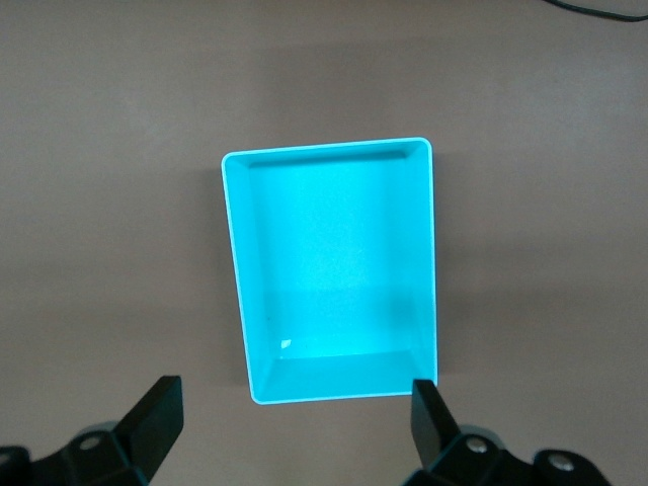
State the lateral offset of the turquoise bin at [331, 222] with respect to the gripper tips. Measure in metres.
0.022 metres to the right
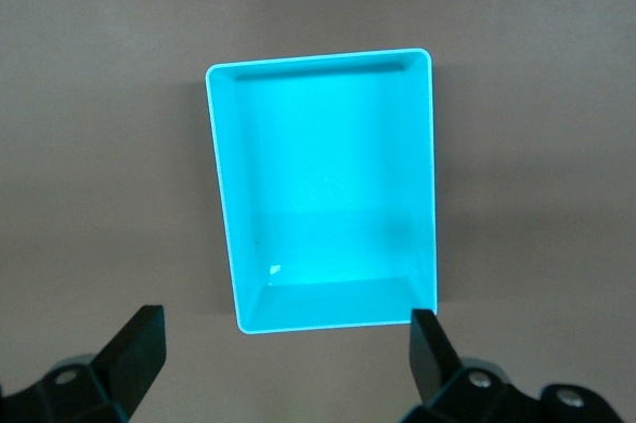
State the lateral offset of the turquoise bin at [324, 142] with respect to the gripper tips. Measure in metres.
0.022 metres to the right
